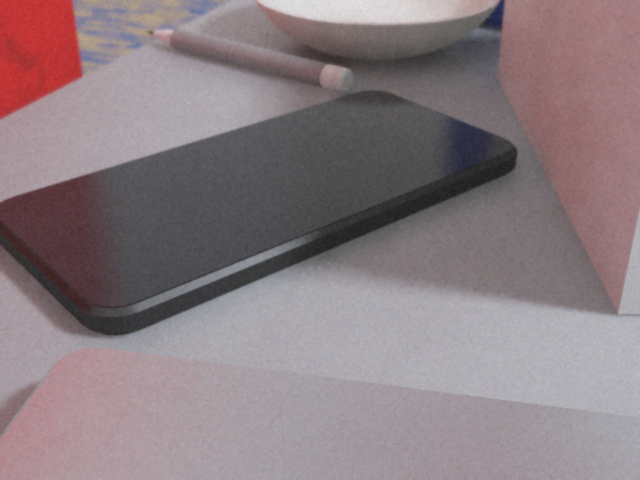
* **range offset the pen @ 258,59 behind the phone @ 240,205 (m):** 0.119
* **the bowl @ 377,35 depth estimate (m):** 0.366
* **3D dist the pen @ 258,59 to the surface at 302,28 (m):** 0.023
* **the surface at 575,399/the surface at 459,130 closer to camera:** surface at 575,399
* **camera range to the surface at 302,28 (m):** 0.376
